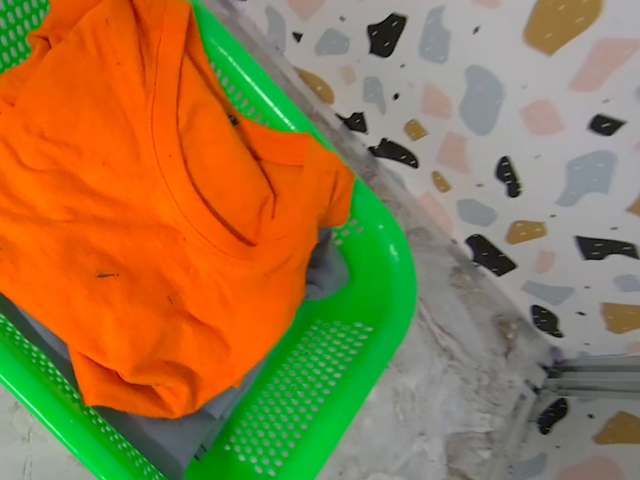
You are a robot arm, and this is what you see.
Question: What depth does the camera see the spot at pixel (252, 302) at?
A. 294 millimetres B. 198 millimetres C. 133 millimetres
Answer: A

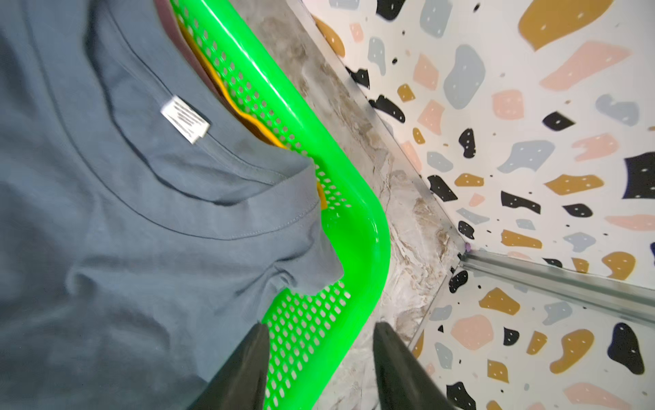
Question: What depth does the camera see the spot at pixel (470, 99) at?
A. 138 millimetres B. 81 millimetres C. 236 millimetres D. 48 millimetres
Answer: C

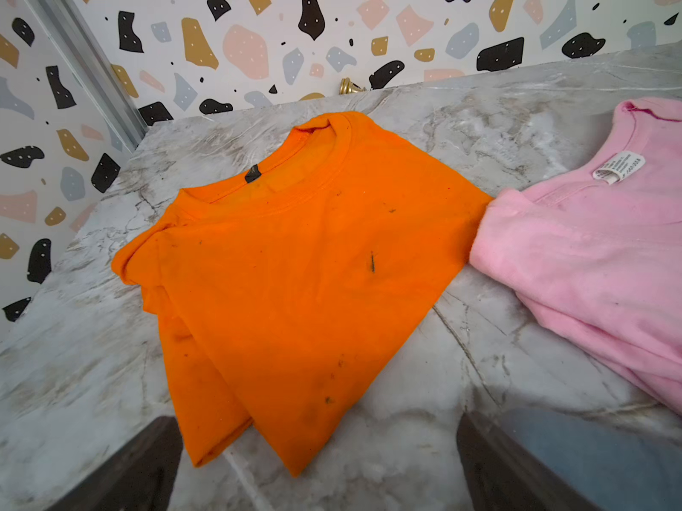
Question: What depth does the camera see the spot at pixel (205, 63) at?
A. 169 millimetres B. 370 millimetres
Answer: B

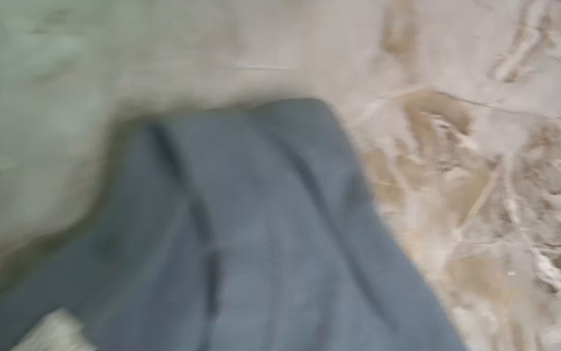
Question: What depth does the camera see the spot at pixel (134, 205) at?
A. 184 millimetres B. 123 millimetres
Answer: A

